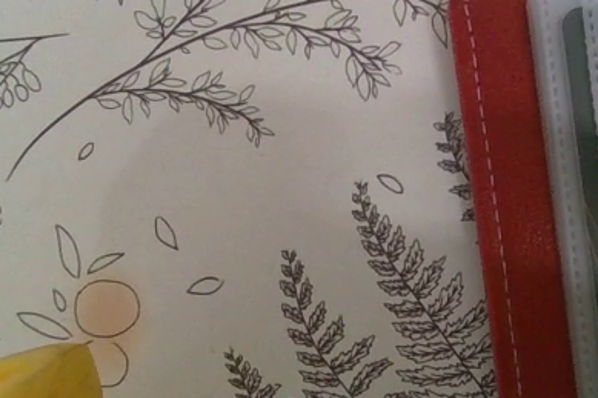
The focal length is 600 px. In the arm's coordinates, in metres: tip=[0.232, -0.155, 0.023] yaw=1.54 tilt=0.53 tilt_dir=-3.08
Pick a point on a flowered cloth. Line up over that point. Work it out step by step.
Flowered cloth: pixel (194, 165)
Where the gripper would land: (396, 347)
Offset right in the picture ~ -0.037 m
Offset up in the picture ~ 0.034 m
Picture right, in the arm's axes = (cos(yaw), sin(yaw)) = (cos(1.54), sin(1.54)) = (0.031, 1.000)
Picture up, in the arm's axes = (-sin(yaw), cos(yaw)) = (-1.000, 0.031)
Move = offset right * picture right + offset up * picture up = -0.037 * (0.031, 1.000) + 0.034 * (-1.000, 0.031) = (-0.035, -0.036) m
New position = tip + move = (0.232, -0.155) + (-0.035, -0.036) = (0.197, -0.191) m
Length of the move = sqrt((-0.035)**2 + (-0.036)**2) = 0.050 m
Lined up to begin with (within 0.02 m)? 0.050 >= 0.02, so no
